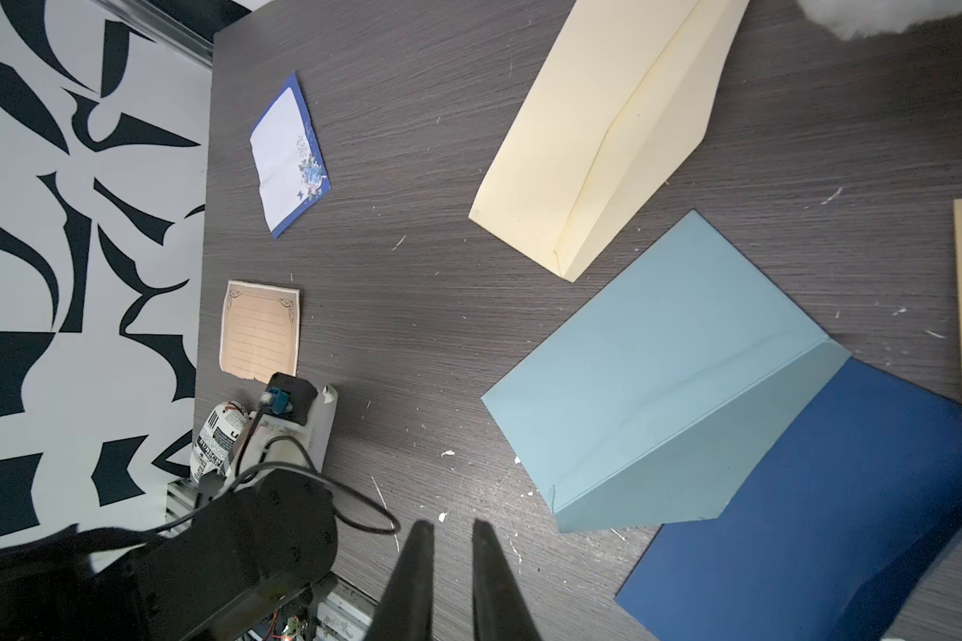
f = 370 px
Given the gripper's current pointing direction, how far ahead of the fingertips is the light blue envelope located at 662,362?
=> About 16.7 centimeters.
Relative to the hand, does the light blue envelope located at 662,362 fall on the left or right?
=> Hmm, right.
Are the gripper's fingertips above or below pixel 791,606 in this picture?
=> The gripper's fingertips appear above pixel 791,606 in the picture.
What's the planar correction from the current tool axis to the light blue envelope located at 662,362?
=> It's 14.7 centimeters right and 5.1 centimeters down.
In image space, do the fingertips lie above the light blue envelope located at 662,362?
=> No.
